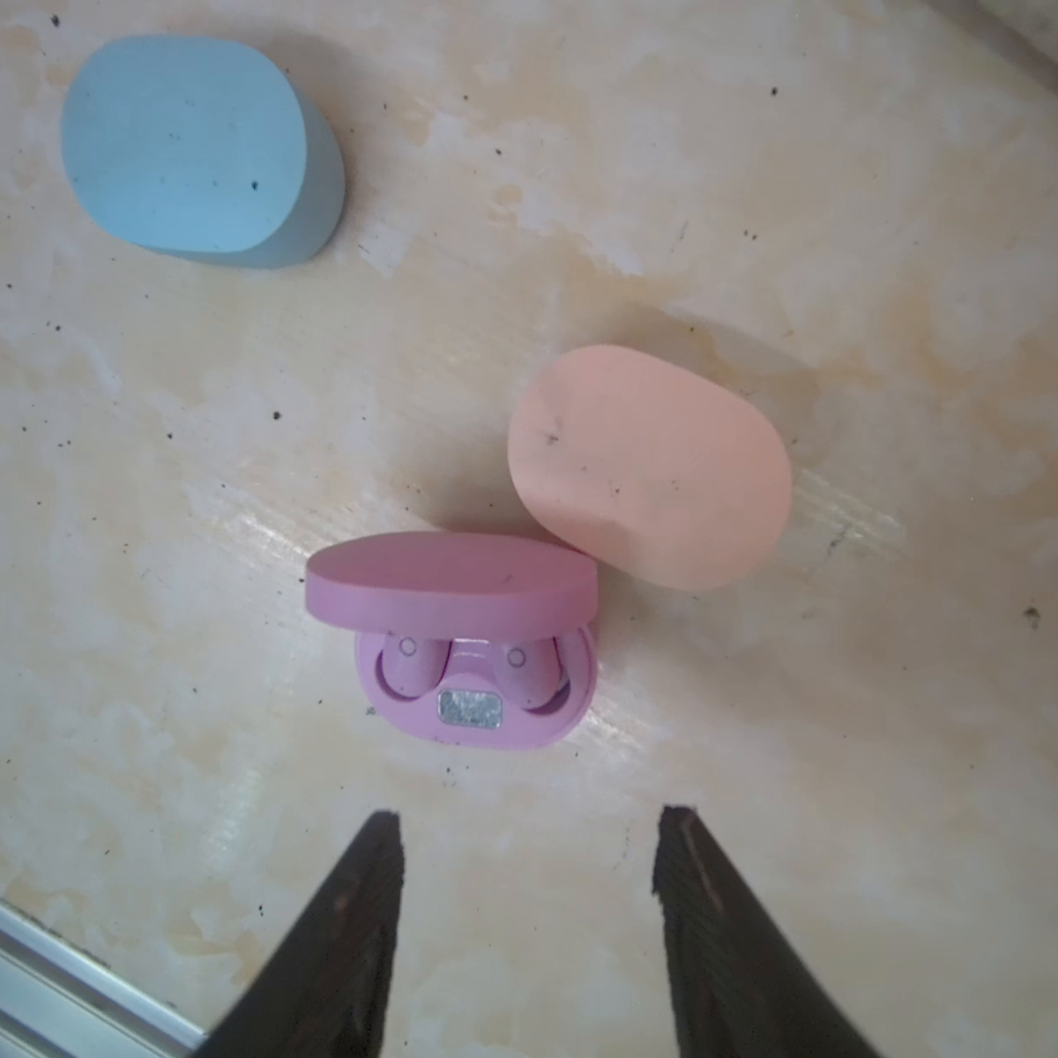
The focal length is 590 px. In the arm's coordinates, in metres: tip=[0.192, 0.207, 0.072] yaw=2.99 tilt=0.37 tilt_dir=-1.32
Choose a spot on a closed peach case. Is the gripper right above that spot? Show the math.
Closed peach case: pixel (648, 468)
Spot straight below the gripper: (557, 715)
Error right in the image ≈ 0.019 m
Error up in the image ≈ 0.055 m
Image right, in the arm's axes = (cos(yaw), sin(yaw)) = (cos(2.99), sin(2.99)) = (-0.989, 0.151)
Image up, in the arm's axes = (-sin(yaw), cos(yaw)) = (-0.151, -0.989)
Move = error right × image right + error up × image up = 0.019 × (-0.989, 0.151) + 0.055 × (-0.151, -0.989) = (-0.027, -0.052) m
New position = tip + move = (0.192, 0.207) + (-0.027, -0.052) = (0.165, 0.155) m
Distance to move = √((-0.027)² + (-0.052)²) = 0.059 m
Lined up (within 0.02 m)? 0.059 ≥ 0.02, so no
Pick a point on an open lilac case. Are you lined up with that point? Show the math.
Open lilac case: pixel (498, 737)
Spot straight below the gripper: (557, 715)
Error right in the image ≈ -0.014 m
Error up in the image ≈ -0.006 m
Image right, in the arm's axes = (cos(yaw), sin(yaw)) = (cos(2.99), sin(2.99)) = (-0.989, 0.151)
Image up, in the arm's axes = (-sin(yaw), cos(yaw)) = (-0.151, -0.989)
Move = error right × image right + error up × image up = -0.014 × (-0.989, 0.151) + (-0.006) × (-0.151, -0.989) = (0.015, 0.004) m
New position = tip + move = (0.192, 0.207) + (0.015, 0.004) = (0.207, 0.211) m
Distance to move = √(0.015² + 0.004²) = 0.016 m
Lined up (within 0.02 m)? 0.016 < 0.02, so yes
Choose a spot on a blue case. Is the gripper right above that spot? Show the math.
Blue case: pixel (200, 151)
Spot straight below the gripper: (557, 715)
Error right in the image ≈ -0.077 m
Error up in the image ≈ 0.118 m
Image right, in the arm's axes = (cos(yaw), sin(yaw)) = (cos(2.99), sin(2.99)) = (-0.989, 0.151)
Image up, in the arm's axes = (-sin(yaw), cos(yaw)) = (-0.151, -0.989)
Move = error right × image right + error up × image up = -0.077 × (-0.989, 0.151) + 0.118 × (-0.151, -0.989) = (0.058, -0.128) m
New position = tip + move = (0.192, 0.207) + (0.058, -0.128) = (0.250, 0.079) m
Distance to move = √(0.058² + (-0.128)²) = 0.141 m
Lined up (within 0.02 m)? 0.141 ≥ 0.02, so no
